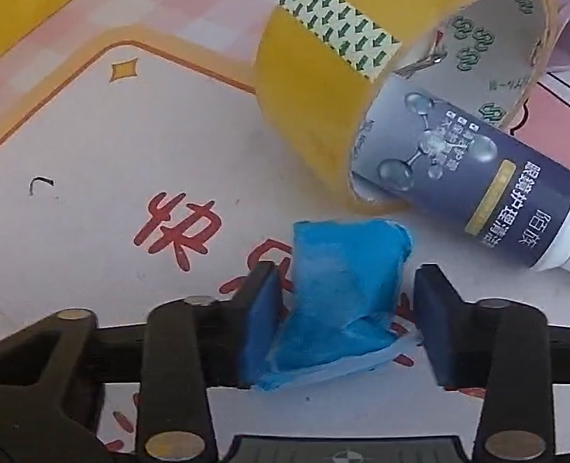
Which has the lower depth value, the spot at (528,399) or the spot at (335,426)?

spot at (528,399)

What's the depth to the spot at (108,36), in cm? Number only.

24.9

Depth reading at the spot at (425,190), in cm? Number only.

16.2

Of the spot at (324,286) and the spot at (106,131), is the latter farther from the camera? True or false?

true

Now find how far the spot at (335,426) is from the spot at (108,36). I need it in cm. Number only.

19.7

Give me the range from the camera to the spot at (437,235). I need it in cm. Number only.

18.2

what is distance between the spot at (425,190) and the spot at (324,286)
I need it in cm. Number only.

4.7

